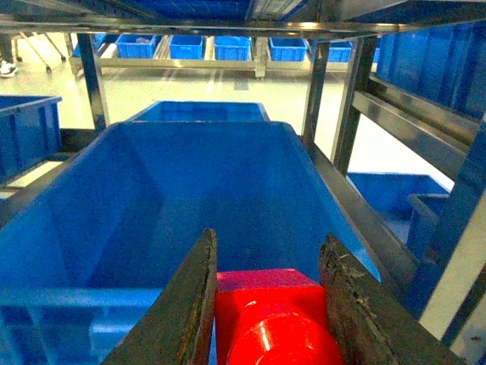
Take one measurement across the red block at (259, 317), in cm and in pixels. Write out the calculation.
Physical size ≈ 2.5 cm
Endpoints: (215, 317), (326, 317)
Size in the image = 326 - 215 = 111 px
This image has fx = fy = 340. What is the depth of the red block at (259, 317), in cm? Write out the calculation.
Distance = focal length × physical size / size in the image = 340 × 2.5 / 111 = 7.7 cm
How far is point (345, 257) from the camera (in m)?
0.085
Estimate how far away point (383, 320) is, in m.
0.067
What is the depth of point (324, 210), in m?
0.367
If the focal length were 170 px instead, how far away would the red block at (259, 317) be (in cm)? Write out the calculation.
Distance = focal length × physical size / size in the image = 170 × 2.5 / 111 = 3.8 cm
